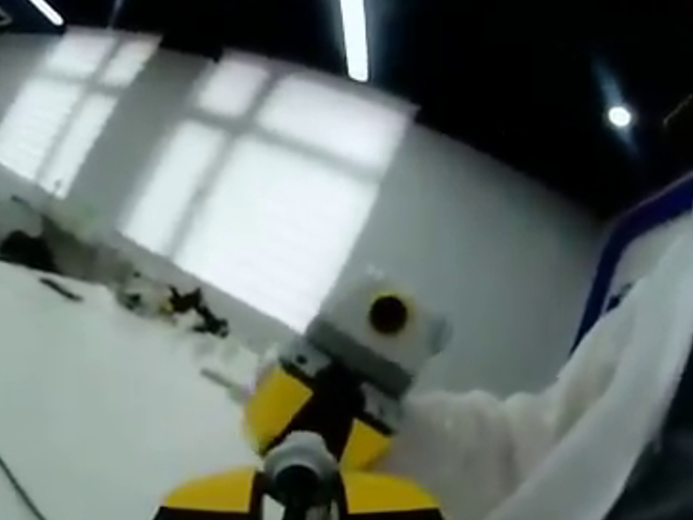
Tell me the distance from the viewpoint to the spot at pixel (322, 37). I need it in cm. No need to be exact. Say it as you would aloud.
Answer:
two hundred seventy-one centimetres
I want to know how far the spot at pixel (98, 391) is from the camera. I need it in cm. No need to be exact. Say it as you would aloud.
Answer:
sixty-five centimetres
The spot at pixel (488, 204) — depth? I need it in cm. No need to be exact. Say it as you would aloud.
Answer:
two hundred fifty-six centimetres
How far away does the spot at pixel (482, 170) sit from the point where this was shot? I need it in cm. No need to be exact. Say it as you would aloud.
Answer:
two hundred sixty-one centimetres
Tell me if the spot at pixel (507, 197) is nearer to the camera than 200 centimetres. Return a boolean.
Answer:
false
